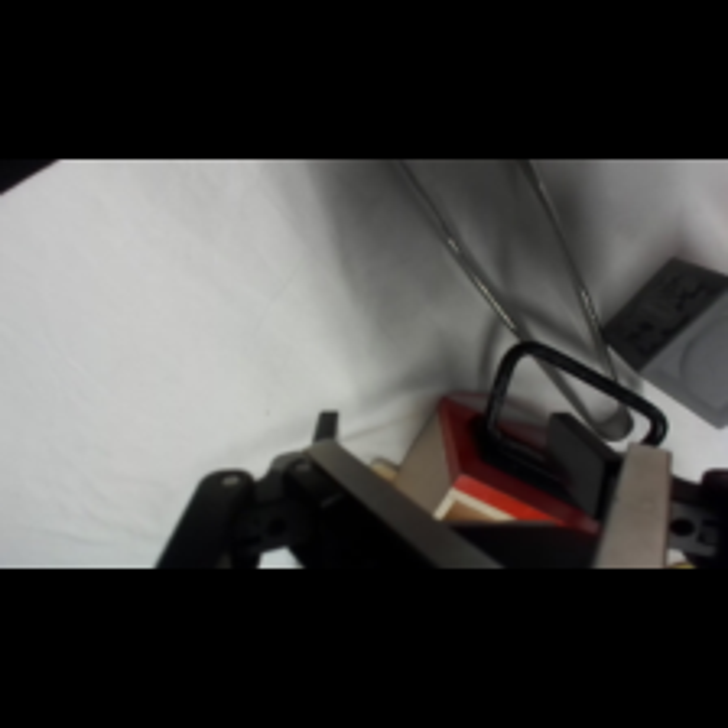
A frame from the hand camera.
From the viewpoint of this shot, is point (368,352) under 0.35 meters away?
yes

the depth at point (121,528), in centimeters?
I'd say 37.2 centimeters.

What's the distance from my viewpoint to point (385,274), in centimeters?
I'd estimate 24.3 centimeters.

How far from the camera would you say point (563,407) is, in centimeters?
I'd say 26.5 centimeters.

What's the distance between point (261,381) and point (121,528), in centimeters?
About 22.7 centimeters apart.

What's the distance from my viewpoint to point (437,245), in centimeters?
Around 23.2 centimeters.

